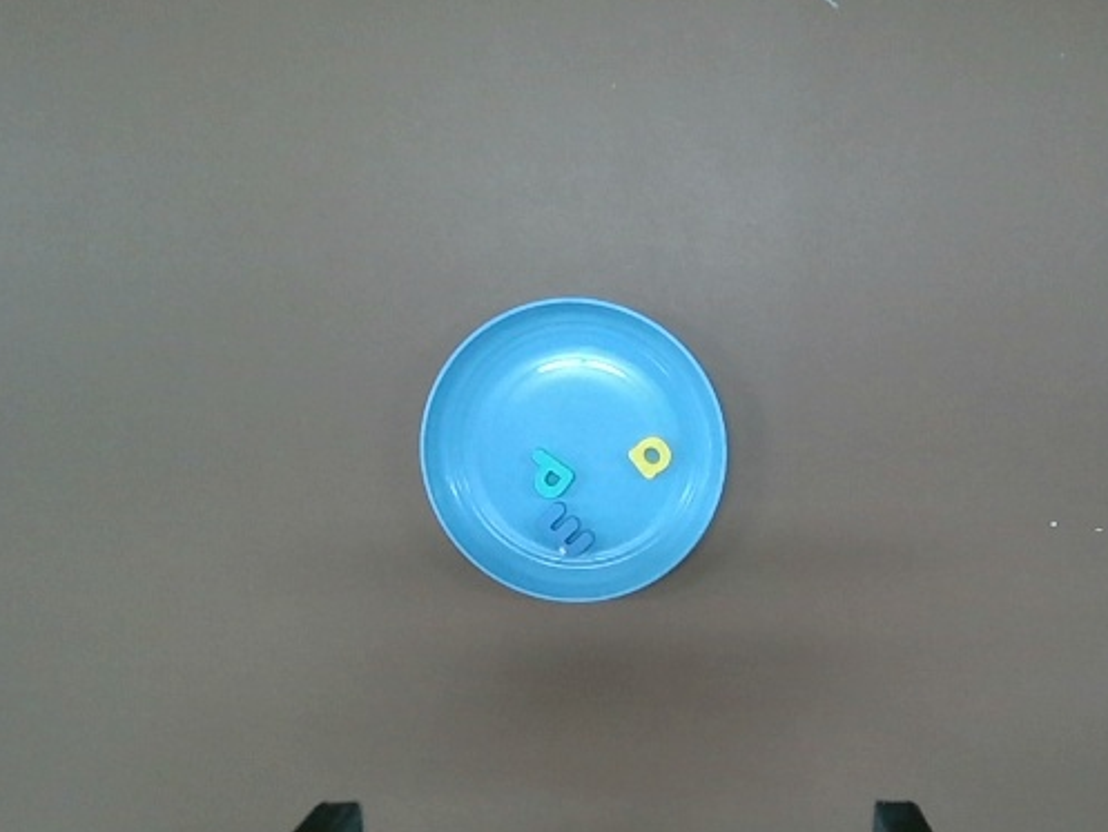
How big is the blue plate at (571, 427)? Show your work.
Actual span ≈ 19.5 cm
Edges: (422, 450), (725, 450)
Apparent span = 725 - 422 = 303 px
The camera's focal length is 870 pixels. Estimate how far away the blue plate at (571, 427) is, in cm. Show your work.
Distance = focal length * actual span / apparent span = 870 * 19.5 / 303 = 56.0 cm
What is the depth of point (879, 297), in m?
0.57
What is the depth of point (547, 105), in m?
0.54
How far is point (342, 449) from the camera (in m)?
0.58
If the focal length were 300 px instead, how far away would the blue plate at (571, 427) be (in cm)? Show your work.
Distance = focal length * actual span / apparent span = 300 * 19.5 / 303 = 19.3 cm
